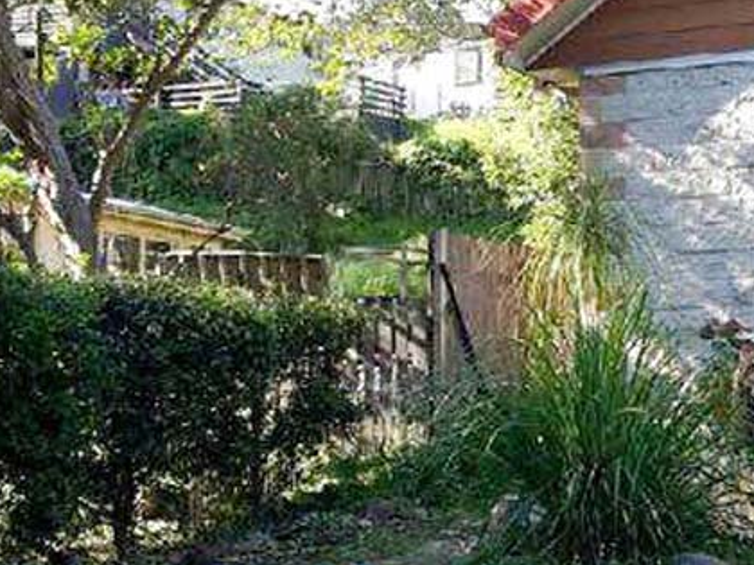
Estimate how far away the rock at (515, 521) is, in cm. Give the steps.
Edges: (486, 518), (545, 518)
Real size ≈ 26.9 cm
Size in the image = 545 - 486 = 59 px
Focal length ≈ 1770 px
Depth = focal length · real size / size in the image = 1770 · 26.9 / 59 = 807.0 cm
